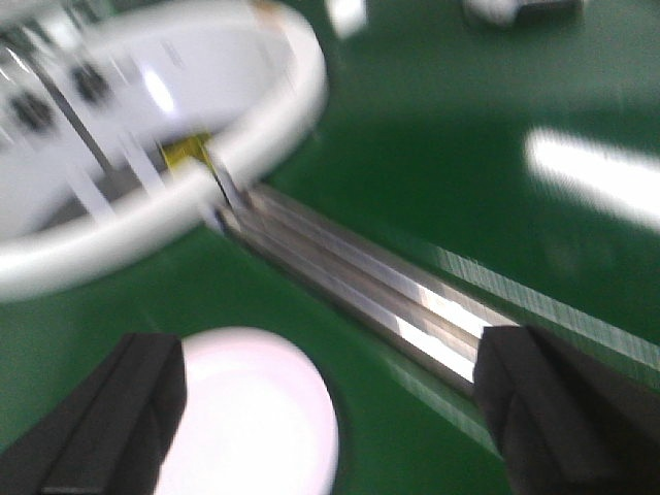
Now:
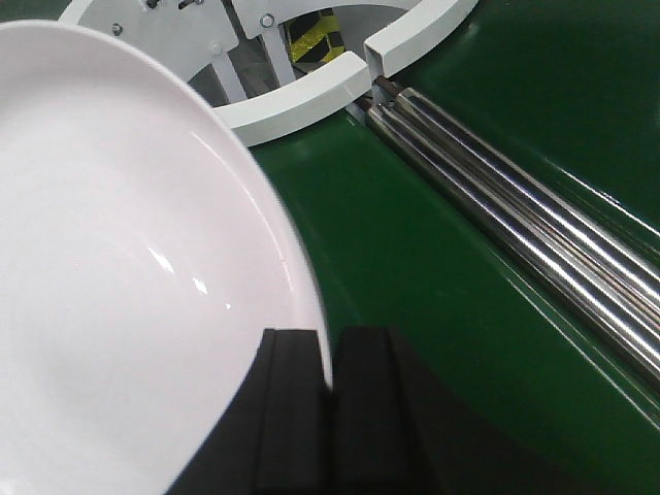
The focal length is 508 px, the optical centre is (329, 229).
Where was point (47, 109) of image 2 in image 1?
out of view
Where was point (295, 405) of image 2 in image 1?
on the gripper
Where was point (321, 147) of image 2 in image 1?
[183, 268]
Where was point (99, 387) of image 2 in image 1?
out of view
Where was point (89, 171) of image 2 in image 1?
out of view
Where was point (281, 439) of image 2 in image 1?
on the gripper
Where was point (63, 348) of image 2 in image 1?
out of view
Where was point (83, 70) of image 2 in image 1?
out of view
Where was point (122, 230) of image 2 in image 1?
out of view
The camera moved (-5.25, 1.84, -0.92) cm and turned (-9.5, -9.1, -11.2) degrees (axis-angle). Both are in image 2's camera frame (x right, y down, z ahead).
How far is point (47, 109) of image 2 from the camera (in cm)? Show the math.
In image 1: out of view, so can't triangulate
Depth by eye ≈ 15.6 cm
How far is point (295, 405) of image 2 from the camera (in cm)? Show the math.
In image 1: it moves with the camera, so can't triangulate
Depth by eye ≈ 8.5 cm
